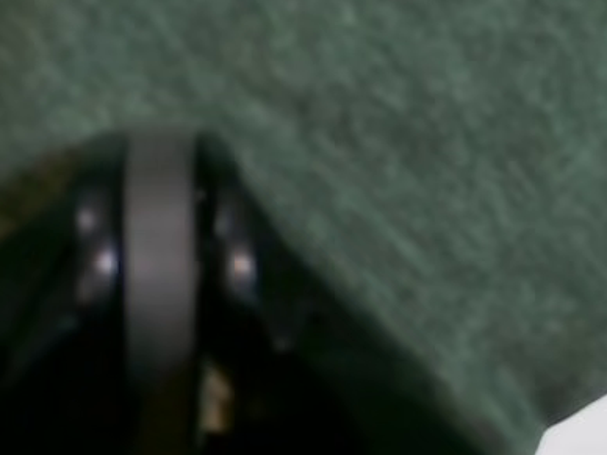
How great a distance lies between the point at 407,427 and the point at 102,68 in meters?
0.073

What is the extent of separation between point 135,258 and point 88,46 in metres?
0.040

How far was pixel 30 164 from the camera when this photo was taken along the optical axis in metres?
0.120

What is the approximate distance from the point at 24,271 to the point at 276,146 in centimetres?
5.5

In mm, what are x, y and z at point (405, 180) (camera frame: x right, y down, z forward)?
(15, -7, 141)

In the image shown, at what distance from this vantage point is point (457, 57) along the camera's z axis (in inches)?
5.61

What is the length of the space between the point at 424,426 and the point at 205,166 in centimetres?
4.7

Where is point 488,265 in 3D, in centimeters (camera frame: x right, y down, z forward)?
(2.9, 0.6, 14.7)

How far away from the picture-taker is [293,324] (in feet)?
0.278

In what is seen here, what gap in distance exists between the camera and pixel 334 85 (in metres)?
0.137

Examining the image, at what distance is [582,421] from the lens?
169 mm

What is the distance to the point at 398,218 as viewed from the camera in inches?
5.53

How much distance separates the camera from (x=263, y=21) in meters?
0.133

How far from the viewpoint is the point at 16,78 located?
117mm

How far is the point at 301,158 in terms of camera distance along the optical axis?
135 millimetres

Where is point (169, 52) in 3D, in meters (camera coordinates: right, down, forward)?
(-0.020, -0.027, 0.127)

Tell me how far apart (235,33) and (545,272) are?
0.065 m
